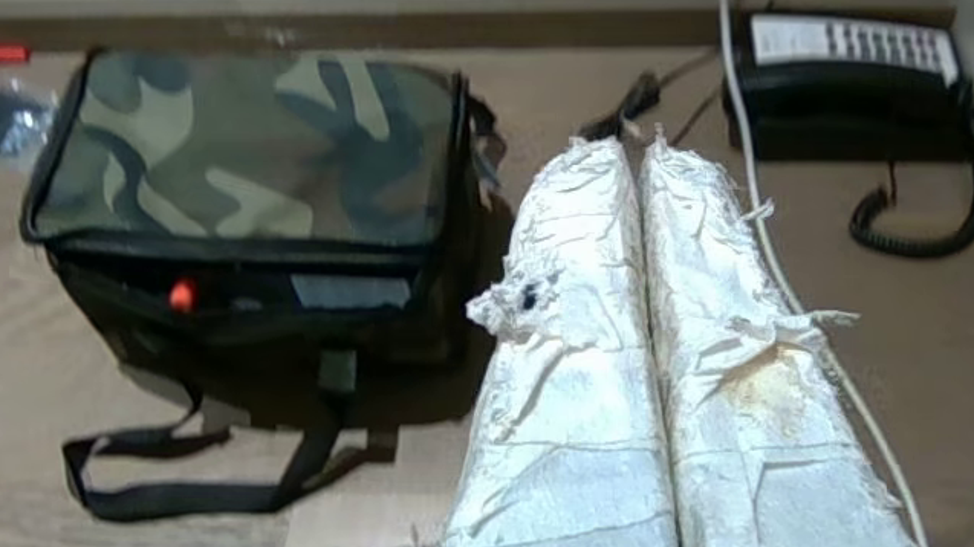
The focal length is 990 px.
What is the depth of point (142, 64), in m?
0.788
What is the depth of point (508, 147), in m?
0.980
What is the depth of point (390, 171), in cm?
73.2
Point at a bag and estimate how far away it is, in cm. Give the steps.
Position in the image: (256, 196)
Opposite edges: (254, 513), (261, 55)
Size in pixels = √((261 − 254)² + (513 − 55)²) = 458 px
True size ≈ 36.0 cm
Distance from the camera = focal length × true size ÷ size in pixels = 990 × 36.0 ÷ 458 = 77.8 cm
